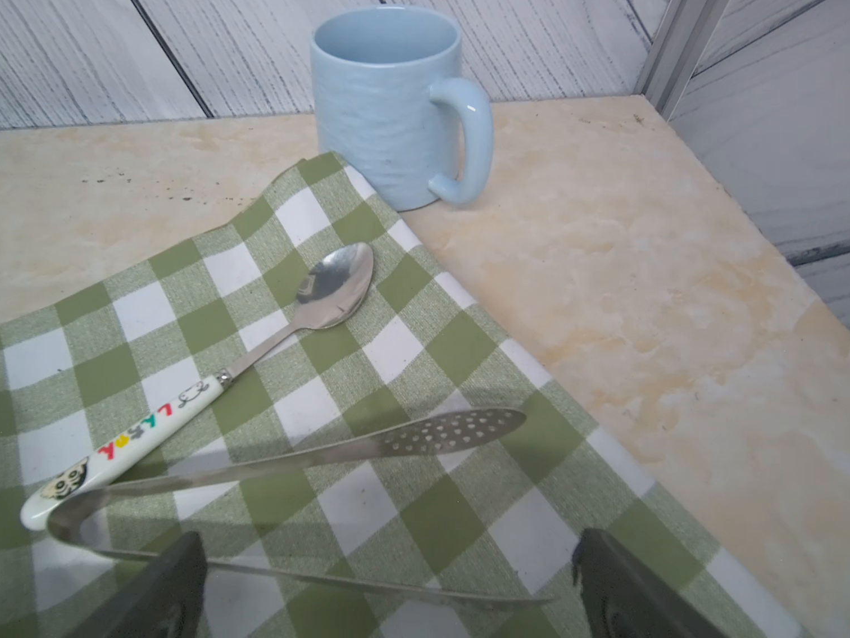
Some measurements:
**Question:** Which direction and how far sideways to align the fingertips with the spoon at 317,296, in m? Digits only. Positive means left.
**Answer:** +0.041

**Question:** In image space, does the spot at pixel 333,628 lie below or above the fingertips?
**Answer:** below

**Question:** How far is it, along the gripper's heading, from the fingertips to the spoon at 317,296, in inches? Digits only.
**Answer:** 4.5

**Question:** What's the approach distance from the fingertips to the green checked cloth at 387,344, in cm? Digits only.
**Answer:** 9.3

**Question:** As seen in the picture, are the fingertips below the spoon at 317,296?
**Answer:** yes

